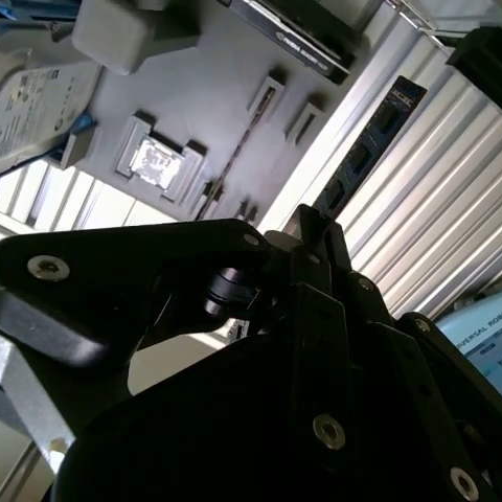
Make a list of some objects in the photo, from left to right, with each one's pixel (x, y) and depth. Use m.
1. silver CPU chip: [153, 161]; 0.346 m
2. black graphics card: [305, 29]; 0.254 m

